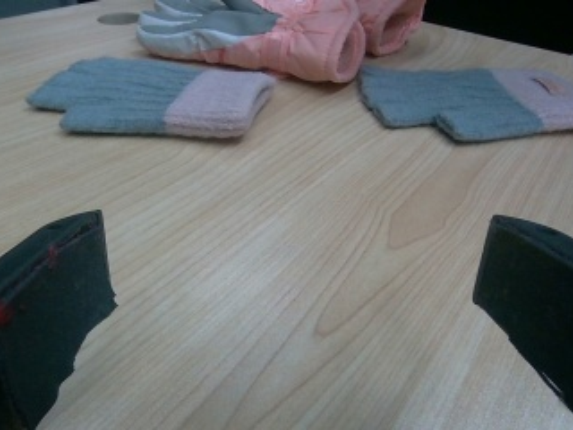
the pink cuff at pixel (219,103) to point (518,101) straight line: 8.2 inches
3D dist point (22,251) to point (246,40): 10.7 inches
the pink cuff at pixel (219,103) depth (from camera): 9.6 inches
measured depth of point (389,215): 7.7 inches
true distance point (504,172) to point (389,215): 3.4 inches
